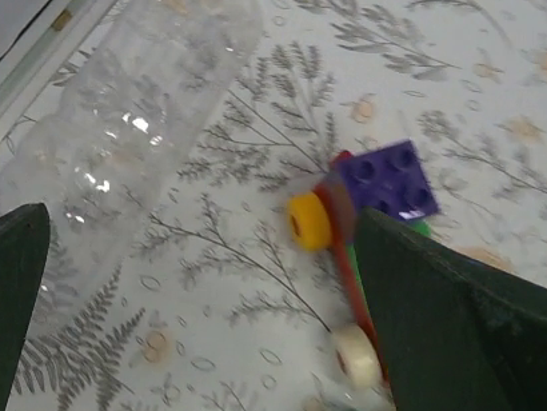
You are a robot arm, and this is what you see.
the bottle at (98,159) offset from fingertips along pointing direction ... 0.09 meters
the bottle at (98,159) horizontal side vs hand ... left
